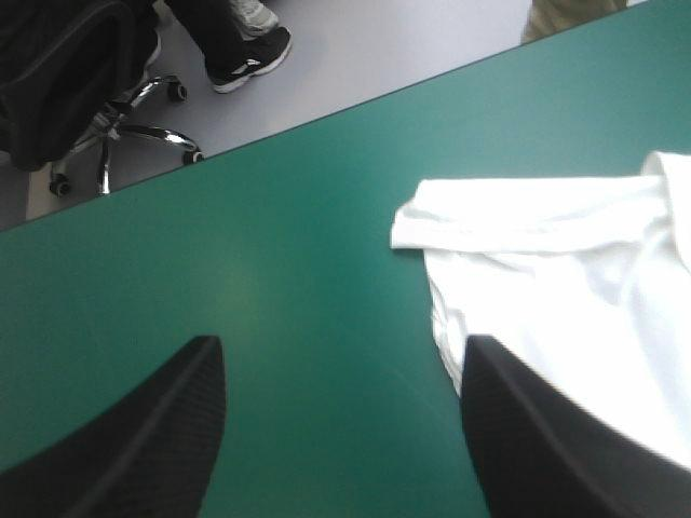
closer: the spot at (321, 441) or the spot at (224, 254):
The spot at (321, 441)
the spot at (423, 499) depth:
320 mm
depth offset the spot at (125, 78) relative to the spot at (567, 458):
1284 mm
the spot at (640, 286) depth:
327 mm
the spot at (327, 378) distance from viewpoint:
368 mm
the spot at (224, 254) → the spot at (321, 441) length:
171 mm
